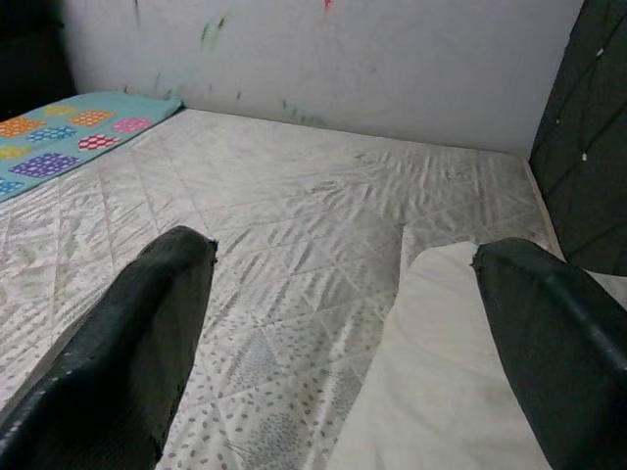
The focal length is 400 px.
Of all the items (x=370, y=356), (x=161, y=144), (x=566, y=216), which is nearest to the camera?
(x=370, y=356)

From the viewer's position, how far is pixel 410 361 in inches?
15.69

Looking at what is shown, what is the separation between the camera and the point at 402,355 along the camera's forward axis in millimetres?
418

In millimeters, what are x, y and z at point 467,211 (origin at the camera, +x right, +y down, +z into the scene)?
(356, -50, 920)

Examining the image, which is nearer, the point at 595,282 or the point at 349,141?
the point at 595,282

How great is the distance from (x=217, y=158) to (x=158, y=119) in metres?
0.382

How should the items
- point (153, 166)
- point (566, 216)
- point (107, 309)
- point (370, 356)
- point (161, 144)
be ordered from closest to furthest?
1. point (107, 309)
2. point (370, 356)
3. point (566, 216)
4. point (153, 166)
5. point (161, 144)

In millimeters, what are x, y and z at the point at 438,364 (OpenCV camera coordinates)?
(118, 125, 378)

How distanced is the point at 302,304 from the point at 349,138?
76.4 cm

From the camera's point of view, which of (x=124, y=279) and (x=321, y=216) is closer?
(x=124, y=279)

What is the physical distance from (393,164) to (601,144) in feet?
1.619

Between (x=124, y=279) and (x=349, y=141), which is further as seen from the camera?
(x=349, y=141)

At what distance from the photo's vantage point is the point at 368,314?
64.3cm

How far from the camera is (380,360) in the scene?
44.1 centimetres

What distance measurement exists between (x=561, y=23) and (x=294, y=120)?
811 mm

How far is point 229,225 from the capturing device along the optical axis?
32.94 inches

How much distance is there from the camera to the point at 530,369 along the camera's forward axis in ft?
0.264

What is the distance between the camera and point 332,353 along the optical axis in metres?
0.577

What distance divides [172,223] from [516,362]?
0.824 metres

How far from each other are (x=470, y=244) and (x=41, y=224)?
0.829 meters

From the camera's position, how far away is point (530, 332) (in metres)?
0.080

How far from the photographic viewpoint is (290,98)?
54.12 inches

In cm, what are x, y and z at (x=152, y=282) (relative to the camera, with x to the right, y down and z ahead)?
(-2.8, 0.9, 6.9)
